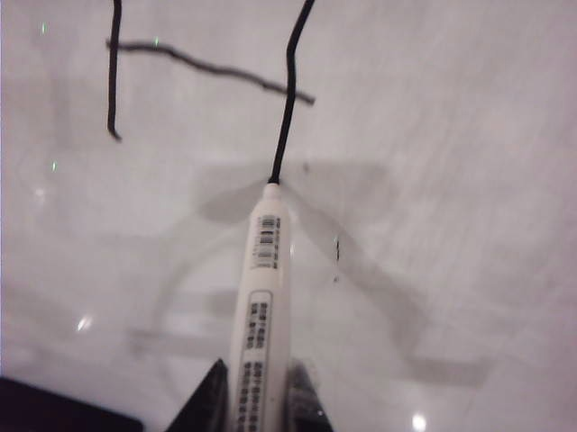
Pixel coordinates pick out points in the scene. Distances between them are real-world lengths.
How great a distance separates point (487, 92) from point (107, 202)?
0.517ft

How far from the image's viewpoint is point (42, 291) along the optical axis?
0.722ft

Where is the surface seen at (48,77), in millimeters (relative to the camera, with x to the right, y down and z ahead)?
(-94, -52, 157)

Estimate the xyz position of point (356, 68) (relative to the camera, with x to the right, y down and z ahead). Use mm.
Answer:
(21, -49, 139)

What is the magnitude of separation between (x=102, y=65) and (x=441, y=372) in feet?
0.666

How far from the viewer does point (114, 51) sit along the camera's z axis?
0.149 m

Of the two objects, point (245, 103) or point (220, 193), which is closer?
point (245, 103)

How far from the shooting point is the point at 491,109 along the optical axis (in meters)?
0.139

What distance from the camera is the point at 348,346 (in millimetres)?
206

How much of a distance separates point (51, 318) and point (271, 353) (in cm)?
18.9

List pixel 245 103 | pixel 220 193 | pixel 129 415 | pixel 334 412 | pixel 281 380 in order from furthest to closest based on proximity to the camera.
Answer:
pixel 129 415 → pixel 334 412 → pixel 220 193 → pixel 245 103 → pixel 281 380

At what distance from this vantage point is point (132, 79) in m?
0.153

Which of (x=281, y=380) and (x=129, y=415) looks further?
(x=129, y=415)

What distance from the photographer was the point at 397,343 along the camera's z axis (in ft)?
0.654

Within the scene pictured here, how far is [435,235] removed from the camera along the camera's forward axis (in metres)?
0.166

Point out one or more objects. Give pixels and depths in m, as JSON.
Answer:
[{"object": "glossy white whiteboard", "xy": [469, 180], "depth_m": 0.152}, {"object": "white-barrelled marker", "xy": [261, 298], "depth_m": 0.110}]

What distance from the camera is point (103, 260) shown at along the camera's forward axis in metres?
0.201

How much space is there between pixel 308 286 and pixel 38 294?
14.8 cm
